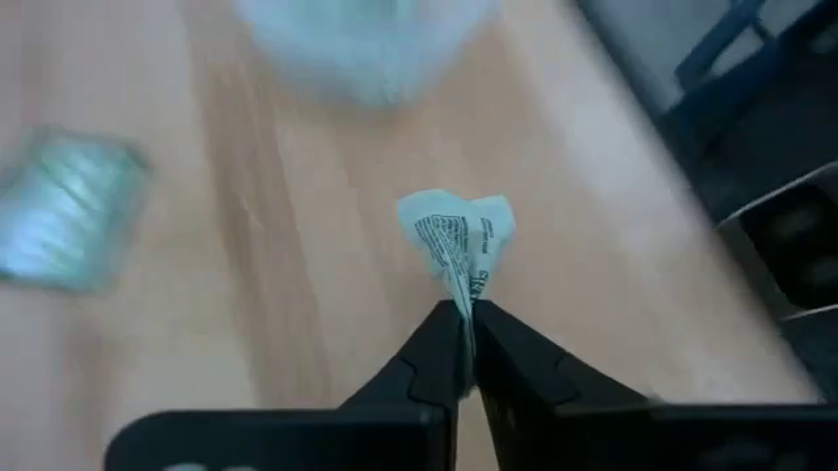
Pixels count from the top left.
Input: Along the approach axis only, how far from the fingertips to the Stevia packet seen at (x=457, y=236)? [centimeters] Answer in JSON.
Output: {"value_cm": 1.0}
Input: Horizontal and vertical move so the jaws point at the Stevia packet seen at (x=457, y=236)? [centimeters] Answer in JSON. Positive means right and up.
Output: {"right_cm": -0.1, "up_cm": 1.8}
